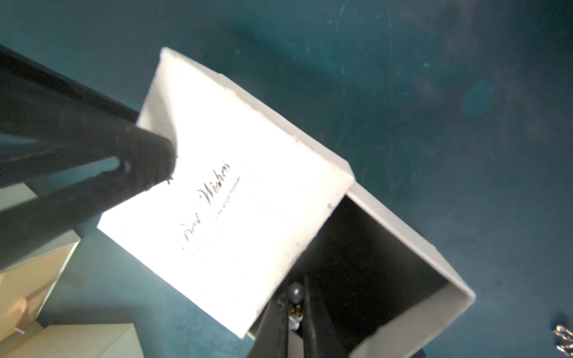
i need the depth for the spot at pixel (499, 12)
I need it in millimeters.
81 mm from the camera.

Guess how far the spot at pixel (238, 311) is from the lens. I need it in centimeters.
About 8 cm from the camera.

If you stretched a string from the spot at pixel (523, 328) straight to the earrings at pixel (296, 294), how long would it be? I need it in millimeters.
Straight line: 116 mm.

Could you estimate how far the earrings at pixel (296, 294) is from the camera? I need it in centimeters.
That's 9 cm.

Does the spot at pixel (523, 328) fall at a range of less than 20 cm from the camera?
Yep

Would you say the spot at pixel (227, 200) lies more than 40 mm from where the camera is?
Yep

